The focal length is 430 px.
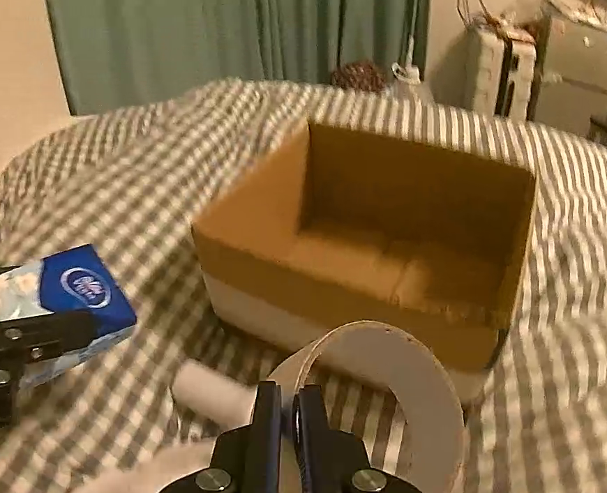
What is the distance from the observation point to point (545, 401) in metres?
0.241

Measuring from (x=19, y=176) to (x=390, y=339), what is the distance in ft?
2.020

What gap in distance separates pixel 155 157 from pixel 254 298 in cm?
21.1

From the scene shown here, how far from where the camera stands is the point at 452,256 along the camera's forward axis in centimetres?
40.1

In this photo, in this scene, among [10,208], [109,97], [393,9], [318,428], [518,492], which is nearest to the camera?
[318,428]

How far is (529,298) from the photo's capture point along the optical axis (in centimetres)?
35.2

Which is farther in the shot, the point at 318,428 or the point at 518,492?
the point at 518,492

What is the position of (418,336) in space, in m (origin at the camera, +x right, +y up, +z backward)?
(0.066, -0.051, -0.238)

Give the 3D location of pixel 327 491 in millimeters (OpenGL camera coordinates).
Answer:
(5, -45, -70)

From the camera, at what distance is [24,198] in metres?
0.456

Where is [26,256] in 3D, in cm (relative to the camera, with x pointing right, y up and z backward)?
(-21.0, -0.3, -27.9)

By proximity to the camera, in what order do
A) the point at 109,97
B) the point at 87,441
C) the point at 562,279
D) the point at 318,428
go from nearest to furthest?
the point at 318,428 < the point at 87,441 < the point at 562,279 < the point at 109,97

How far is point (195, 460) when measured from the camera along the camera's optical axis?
21.4cm

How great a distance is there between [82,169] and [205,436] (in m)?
0.415

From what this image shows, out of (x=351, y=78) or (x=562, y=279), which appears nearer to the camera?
(x=562, y=279)

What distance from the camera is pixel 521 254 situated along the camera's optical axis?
0.846 ft

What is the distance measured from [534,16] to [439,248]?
1977 millimetres

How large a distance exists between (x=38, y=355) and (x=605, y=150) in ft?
2.420

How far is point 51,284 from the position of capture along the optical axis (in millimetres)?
174

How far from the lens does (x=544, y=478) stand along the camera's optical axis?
0.562 ft

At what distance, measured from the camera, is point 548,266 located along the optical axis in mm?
368

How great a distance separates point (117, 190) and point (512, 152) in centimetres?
47.7

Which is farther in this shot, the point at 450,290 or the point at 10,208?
the point at 10,208
